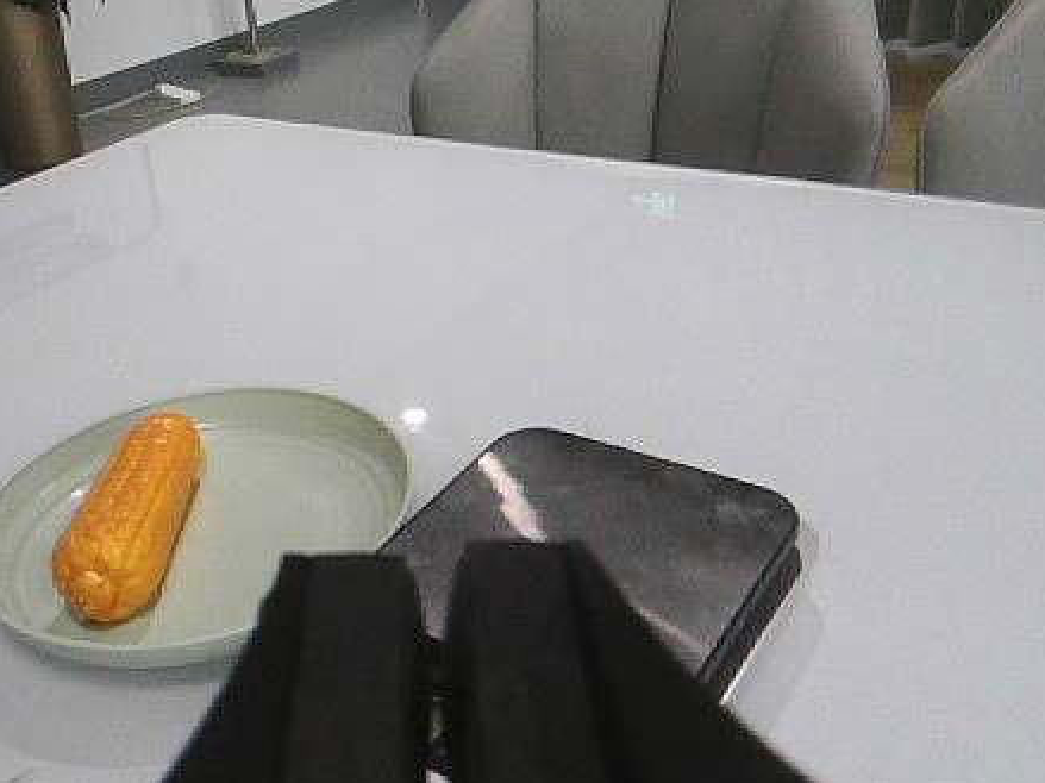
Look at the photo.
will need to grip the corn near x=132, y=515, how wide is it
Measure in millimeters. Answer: 46mm.
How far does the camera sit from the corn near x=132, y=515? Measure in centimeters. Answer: 49.3cm.
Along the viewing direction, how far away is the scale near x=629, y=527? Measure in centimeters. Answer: 46.3cm.
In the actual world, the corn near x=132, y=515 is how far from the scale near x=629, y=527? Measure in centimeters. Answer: 20.5cm.
